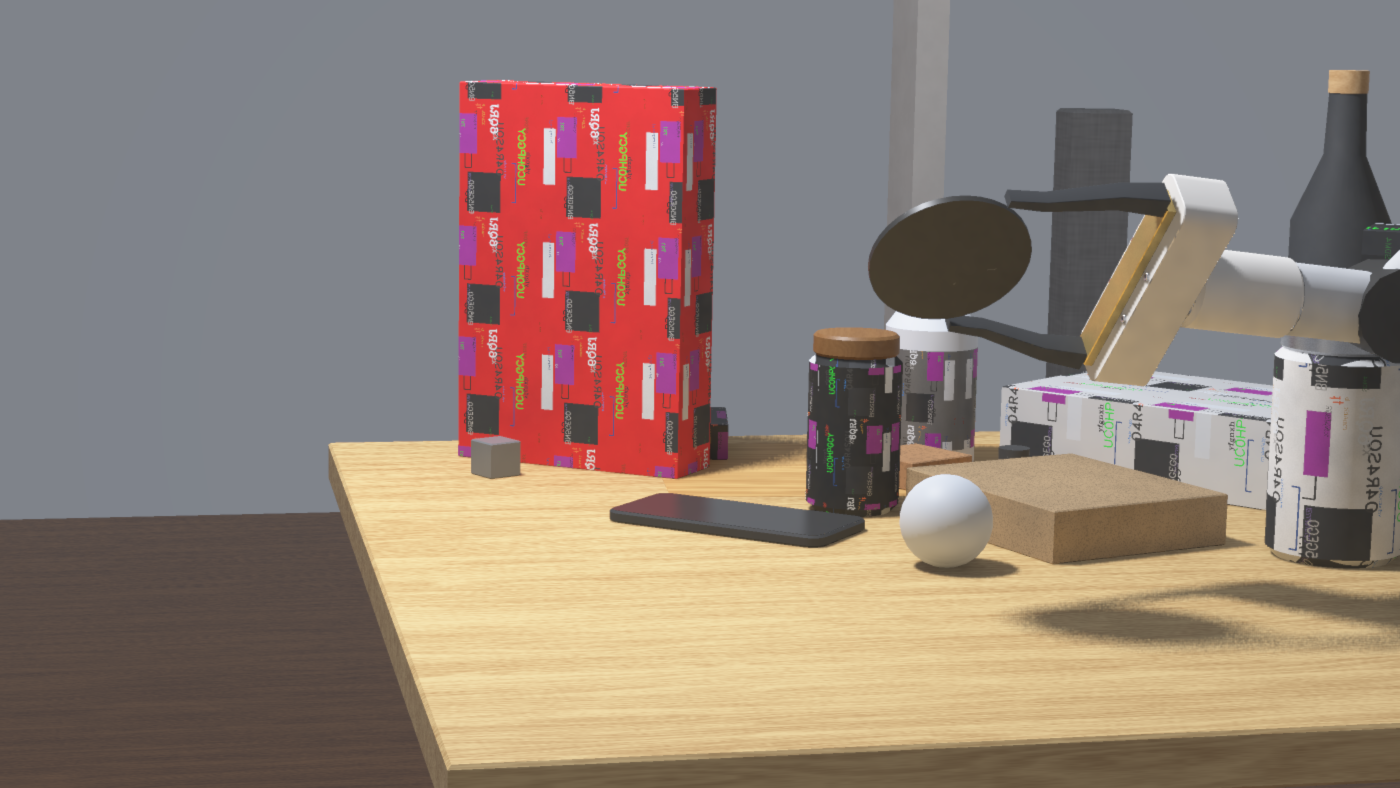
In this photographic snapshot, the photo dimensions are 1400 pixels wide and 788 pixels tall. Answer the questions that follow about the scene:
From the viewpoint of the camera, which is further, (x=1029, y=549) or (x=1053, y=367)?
(x=1053, y=367)

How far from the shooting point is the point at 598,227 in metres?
1.813

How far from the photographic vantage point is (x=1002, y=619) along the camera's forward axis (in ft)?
4.628

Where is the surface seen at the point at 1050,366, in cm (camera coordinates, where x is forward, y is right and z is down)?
(315.1, 44.2, -3.5)

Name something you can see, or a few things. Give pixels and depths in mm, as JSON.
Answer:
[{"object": "coaster", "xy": [949, 257], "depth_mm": 1405}]

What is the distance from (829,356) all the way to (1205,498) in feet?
0.871

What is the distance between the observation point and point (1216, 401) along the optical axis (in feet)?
5.945

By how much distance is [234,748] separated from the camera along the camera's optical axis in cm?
425.1

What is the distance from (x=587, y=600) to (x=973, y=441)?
53.1 cm

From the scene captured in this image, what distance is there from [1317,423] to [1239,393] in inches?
12.10

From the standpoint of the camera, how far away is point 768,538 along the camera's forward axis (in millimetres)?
1601

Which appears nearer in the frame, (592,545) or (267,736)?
(592,545)

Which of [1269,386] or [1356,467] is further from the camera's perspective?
[1269,386]

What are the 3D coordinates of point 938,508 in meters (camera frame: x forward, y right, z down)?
(1.513, 0.144, 0.069)

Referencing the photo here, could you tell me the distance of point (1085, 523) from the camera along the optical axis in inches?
61.51

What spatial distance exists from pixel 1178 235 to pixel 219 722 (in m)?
3.281

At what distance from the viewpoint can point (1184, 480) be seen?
69.92 inches

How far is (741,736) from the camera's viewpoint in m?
1.173
